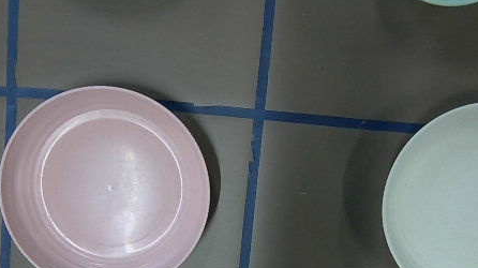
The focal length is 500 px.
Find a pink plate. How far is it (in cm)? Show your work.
Position in the image: (103, 183)
Edge pixels: (8, 142), (198, 237)
Size in pixels = √((198 - 8)² + (237 - 142)²) = 212 px
Physical size ≈ 20.1 cm
Distance from the camera = focal length · physical size / size in pixels = 500 · 20.1 / 212 = 47.4 cm
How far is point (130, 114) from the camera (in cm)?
48.4
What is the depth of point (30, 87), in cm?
48.8
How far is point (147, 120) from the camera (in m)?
0.484
